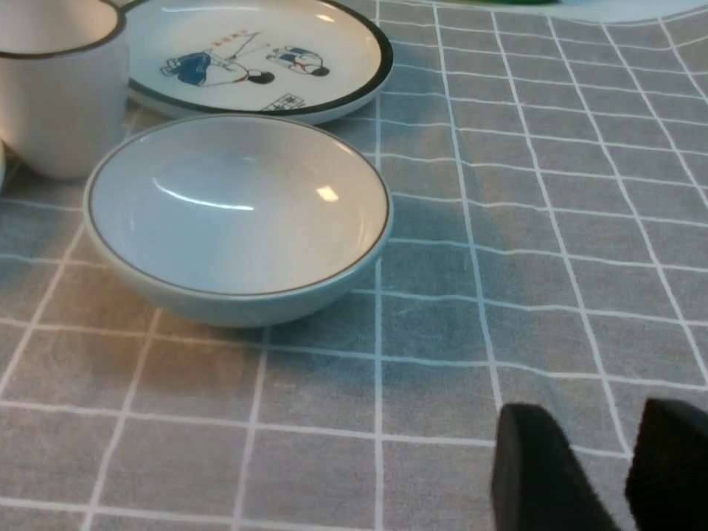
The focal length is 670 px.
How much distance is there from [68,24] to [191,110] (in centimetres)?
7.3

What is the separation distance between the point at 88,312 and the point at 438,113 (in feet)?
0.826

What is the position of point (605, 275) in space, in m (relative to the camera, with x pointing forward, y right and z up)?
(0.332, 0.125, -0.005)

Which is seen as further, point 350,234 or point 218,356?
point 350,234

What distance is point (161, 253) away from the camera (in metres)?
0.298

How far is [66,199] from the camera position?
332mm

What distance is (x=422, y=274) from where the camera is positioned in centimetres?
31.9

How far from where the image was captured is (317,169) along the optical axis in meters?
0.324

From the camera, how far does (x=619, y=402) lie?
275 millimetres

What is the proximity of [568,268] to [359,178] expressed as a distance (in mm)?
115

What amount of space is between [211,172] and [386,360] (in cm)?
12.9

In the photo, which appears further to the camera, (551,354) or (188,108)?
(188,108)

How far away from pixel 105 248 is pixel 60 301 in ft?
0.178

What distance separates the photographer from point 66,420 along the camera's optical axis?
0.243 m

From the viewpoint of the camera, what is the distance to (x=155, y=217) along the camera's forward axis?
30.4 cm

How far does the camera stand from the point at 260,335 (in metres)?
0.281

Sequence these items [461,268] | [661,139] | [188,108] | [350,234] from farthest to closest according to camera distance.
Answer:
[661,139] > [188,108] > [461,268] > [350,234]

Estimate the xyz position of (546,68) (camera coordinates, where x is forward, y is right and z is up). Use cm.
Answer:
(49.3, 14.0, 14.4)

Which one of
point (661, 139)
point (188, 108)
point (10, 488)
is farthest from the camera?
point (661, 139)

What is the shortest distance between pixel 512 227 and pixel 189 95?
21.0 centimetres

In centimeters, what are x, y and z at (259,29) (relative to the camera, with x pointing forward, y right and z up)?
(48.0, -6.7, 16.8)

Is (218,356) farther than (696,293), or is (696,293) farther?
(696,293)

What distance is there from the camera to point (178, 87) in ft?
1.363
